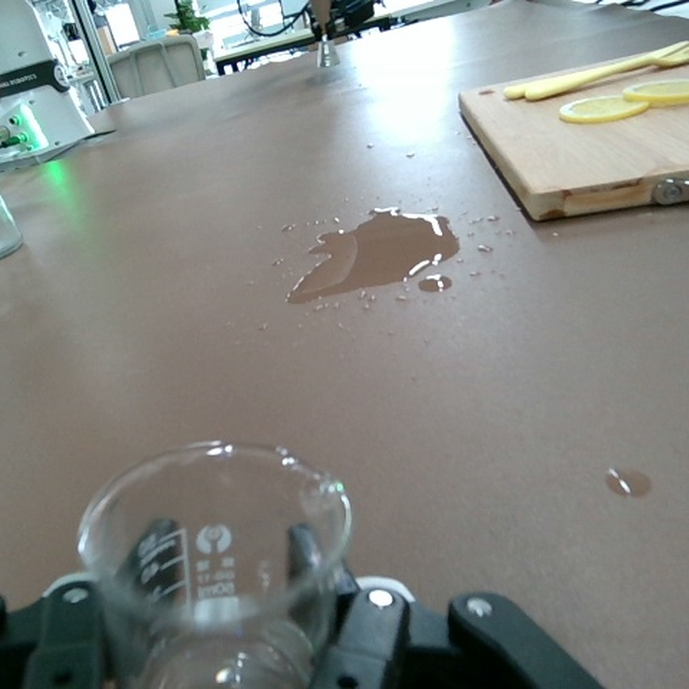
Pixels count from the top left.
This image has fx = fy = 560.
Q1. According to the camera on the gripper, do we move up or down to point at the wooden cutting board near (587, 161)?
A: up
B: down
A1. A

Q2. What lateral offset separates the wooden cutting board near (587, 161) from the gripper's fingertips?
A: right 20.2 cm
B: left 20.2 cm
A2. A

Q3. How far to go forward till I'm level with the wooden cutting board near (587, 161)?
A: 37.2 cm
B: 18.7 cm
A3. B

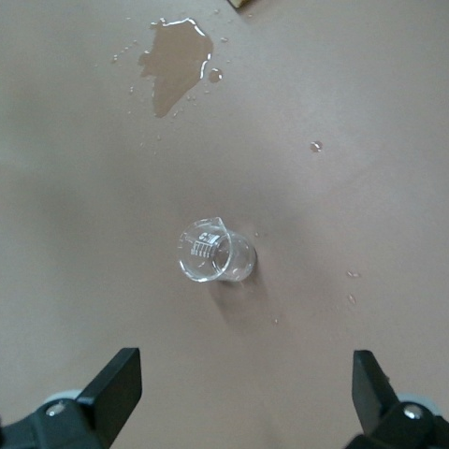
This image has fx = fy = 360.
Q4. According to the camera on the gripper, do we move up or down to point at the wet spill near (178, 60)?
A: down
B: up
A4. B

Q5. What lateral offset separates the wet spill near (178, 60) from the gripper's fingertips?
A: right 9.7 cm
B: left 9.7 cm
A5. B

Q6. How far to go forward till I'm level with the wet spill near (178, 60)?
A: 127.3 cm
B: 28.2 cm
C: 77.0 cm
D: 46.6 cm
A6. B

